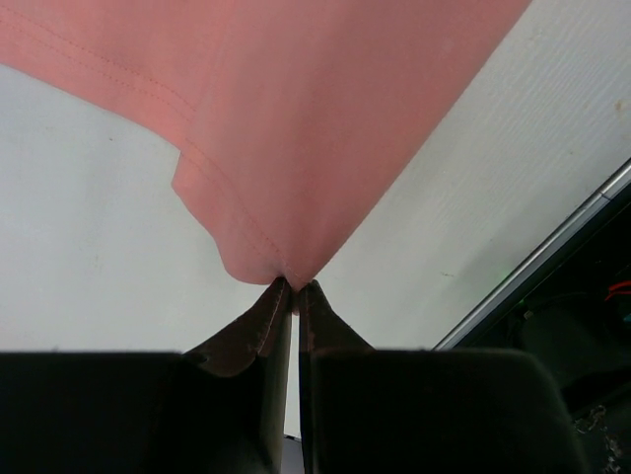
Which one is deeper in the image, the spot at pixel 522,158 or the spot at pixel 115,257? spot at pixel 115,257
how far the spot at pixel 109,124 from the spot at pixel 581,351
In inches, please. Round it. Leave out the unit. 11
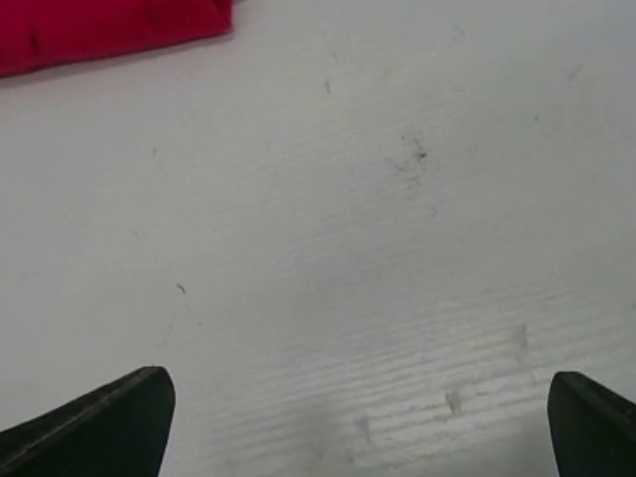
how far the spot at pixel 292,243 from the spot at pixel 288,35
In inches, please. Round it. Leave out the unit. 3
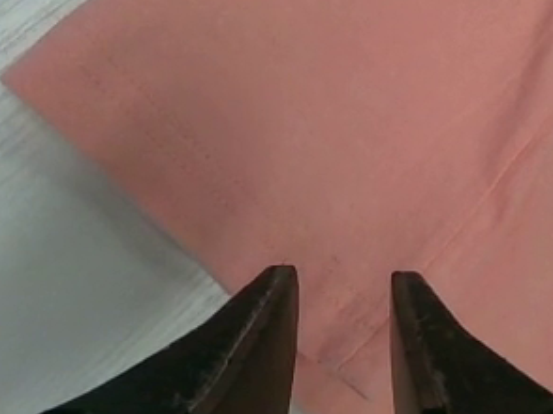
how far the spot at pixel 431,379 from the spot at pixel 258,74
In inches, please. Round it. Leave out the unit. 6
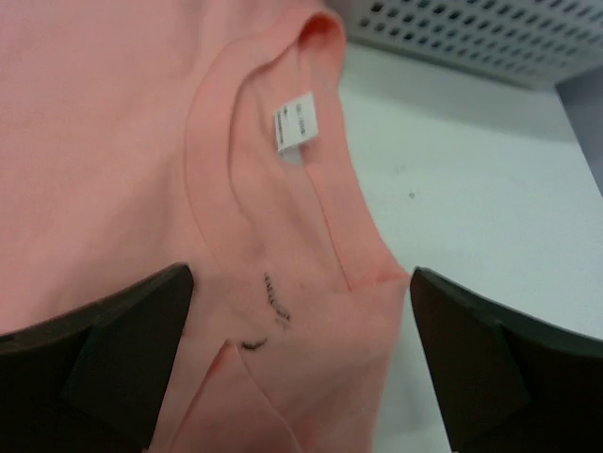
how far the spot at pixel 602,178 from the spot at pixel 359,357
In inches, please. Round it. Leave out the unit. 12
